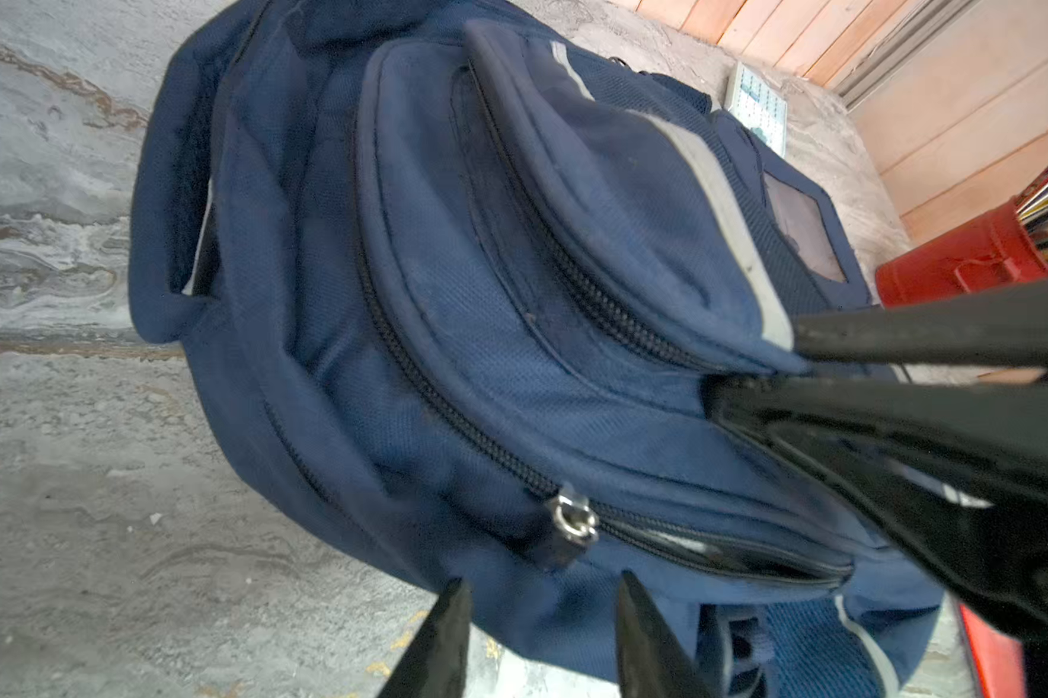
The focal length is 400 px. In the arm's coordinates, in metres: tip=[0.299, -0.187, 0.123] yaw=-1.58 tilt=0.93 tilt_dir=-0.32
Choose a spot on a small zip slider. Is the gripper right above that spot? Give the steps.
Small zip slider: pixel (570, 537)
Going straight down, the gripper lands at: (516, 591)
Error right in the picture ≈ 0.005 m
Error up in the picture ≈ 0.012 m
Picture right, in the arm's axes = (cos(yaw), sin(yaw)) = (cos(-1.58), sin(-1.58)) = (-0.009, -1.000)
Picture up, in the arm's axes = (-sin(yaw), cos(yaw)) = (1.000, -0.009)
Move = error right × picture right + error up × picture up = 0.005 × (-0.009, -1.000) + 0.012 × (1.000, -0.009) = (0.012, -0.005) m
Goal = tip + move = (0.299, -0.187) + (0.012, -0.005) = (0.311, -0.192) m
Length of the move = √(0.012² + (-0.005)²) = 0.013 m
Lined up (within 0.02 m)? 0.013 < 0.02, so yes
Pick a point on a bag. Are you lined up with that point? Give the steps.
Bag: pixel (463, 250)
Going straight down, the gripper lands at: (516, 591)
Error right in the picture ≈ -0.028 m
Error up in the picture ≈ 0.073 m
Picture right, in the arm's axes = (cos(yaw), sin(yaw)) = (cos(-1.58), sin(-1.58)) = (-0.009, -1.000)
Picture up, in the arm's axes = (-sin(yaw), cos(yaw)) = (1.000, -0.009)
Move = error right × picture right + error up × picture up = -0.028 × (-0.009, -1.000) + 0.073 × (1.000, -0.009) = (0.073, 0.027) m
Goal = tip + move = (0.299, -0.187) + (0.073, 0.027) = (0.372, -0.160) m
Length of the move = √(0.073² + 0.027²) = 0.078 m
Lined up (within 0.02 m)? 0.078 ≥ 0.02, so no
